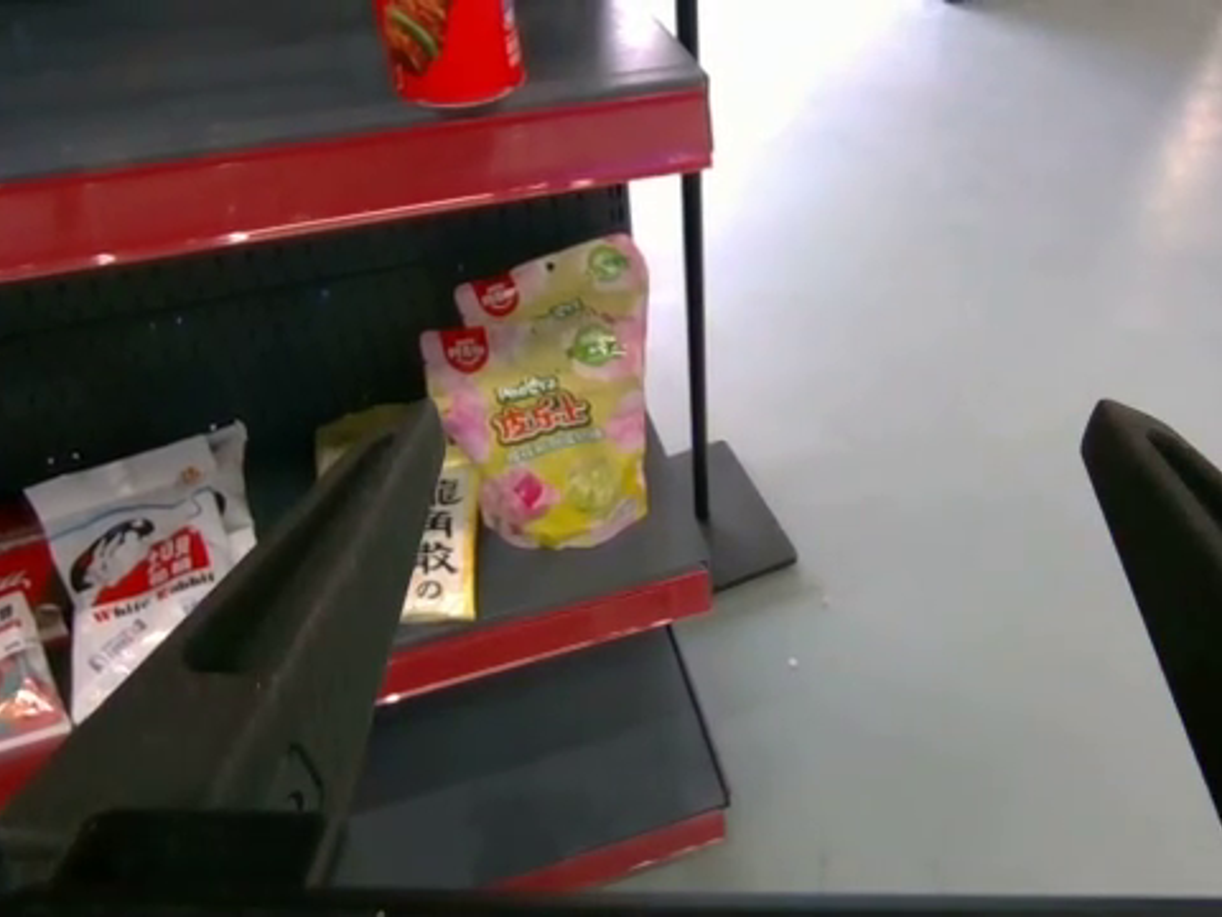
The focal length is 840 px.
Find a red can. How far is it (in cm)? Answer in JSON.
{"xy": [449, 39], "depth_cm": 39.1}
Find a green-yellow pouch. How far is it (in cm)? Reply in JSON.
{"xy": [551, 393], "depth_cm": 68.0}
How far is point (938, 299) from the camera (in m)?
2.000
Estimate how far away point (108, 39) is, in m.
0.503
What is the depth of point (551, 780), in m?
1.043
